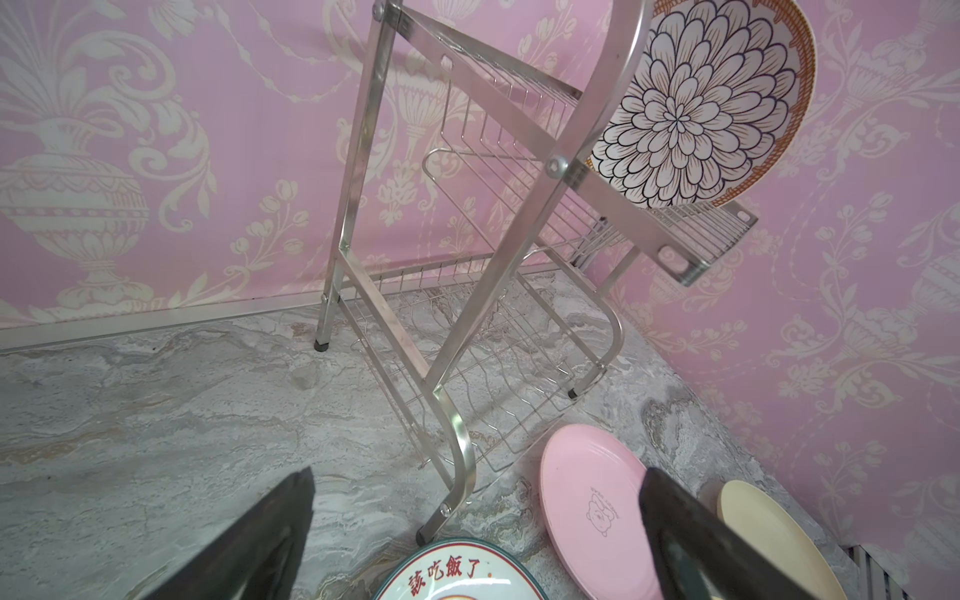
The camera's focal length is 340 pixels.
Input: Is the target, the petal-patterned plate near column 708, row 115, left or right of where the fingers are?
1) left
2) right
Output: 2) right
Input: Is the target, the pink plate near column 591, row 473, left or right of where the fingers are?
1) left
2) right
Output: 2) right
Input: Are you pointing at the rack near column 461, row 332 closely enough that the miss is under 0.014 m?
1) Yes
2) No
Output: 2) No
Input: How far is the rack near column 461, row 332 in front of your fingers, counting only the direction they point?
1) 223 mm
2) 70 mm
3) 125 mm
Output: 3) 125 mm
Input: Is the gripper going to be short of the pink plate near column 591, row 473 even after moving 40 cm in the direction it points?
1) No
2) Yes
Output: 1) No
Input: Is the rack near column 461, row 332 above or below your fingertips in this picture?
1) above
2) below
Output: 1) above
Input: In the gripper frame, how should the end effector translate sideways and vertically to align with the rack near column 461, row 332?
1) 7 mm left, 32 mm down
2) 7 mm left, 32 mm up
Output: 1) 7 mm left, 32 mm down
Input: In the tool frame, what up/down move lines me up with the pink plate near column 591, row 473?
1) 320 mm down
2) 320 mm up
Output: 1) 320 mm down
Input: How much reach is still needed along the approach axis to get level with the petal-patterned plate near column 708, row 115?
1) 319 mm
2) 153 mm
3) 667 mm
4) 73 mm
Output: 1) 319 mm
